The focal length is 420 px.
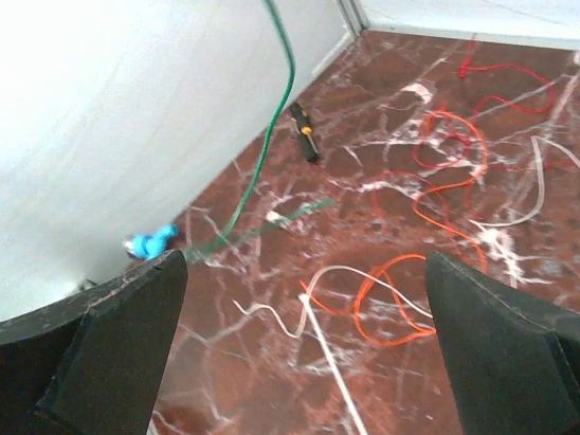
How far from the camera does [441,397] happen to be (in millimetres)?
359

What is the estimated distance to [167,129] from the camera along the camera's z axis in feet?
2.384

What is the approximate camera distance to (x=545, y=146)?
0.451 metres

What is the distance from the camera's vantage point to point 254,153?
29.00 inches

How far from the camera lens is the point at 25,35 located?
0.571 meters

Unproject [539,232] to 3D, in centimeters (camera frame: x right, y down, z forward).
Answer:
(24.7, 1.5, 39.9)

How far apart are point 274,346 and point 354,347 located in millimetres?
98

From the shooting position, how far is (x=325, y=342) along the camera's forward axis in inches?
17.68

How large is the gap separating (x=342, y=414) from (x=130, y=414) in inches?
13.09

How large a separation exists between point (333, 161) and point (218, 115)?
267 millimetres

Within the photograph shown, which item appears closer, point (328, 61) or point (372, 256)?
point (372, 256)

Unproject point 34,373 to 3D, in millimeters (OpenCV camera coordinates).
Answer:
(-42, 25, 69)

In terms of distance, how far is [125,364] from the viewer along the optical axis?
4.02 inches

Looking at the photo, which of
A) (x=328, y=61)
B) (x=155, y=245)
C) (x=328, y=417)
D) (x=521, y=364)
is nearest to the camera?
(x=521, y=364)

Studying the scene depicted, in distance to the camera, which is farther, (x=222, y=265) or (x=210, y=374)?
(x=222, y=265)

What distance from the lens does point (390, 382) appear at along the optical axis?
390 mm

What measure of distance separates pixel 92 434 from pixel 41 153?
66.2 centimetres

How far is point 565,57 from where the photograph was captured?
50.9cm

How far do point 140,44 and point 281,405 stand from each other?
56.1 cm

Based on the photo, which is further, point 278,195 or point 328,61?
point 328,61

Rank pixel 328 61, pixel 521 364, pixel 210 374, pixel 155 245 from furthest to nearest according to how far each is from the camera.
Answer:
pixel 328 61
pixel 155 245
pixel 210 374
pixel 521 364

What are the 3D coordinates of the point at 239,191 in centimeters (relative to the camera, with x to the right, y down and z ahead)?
(-8.3, -4.4, 69.3)

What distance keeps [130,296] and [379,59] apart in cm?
71.0
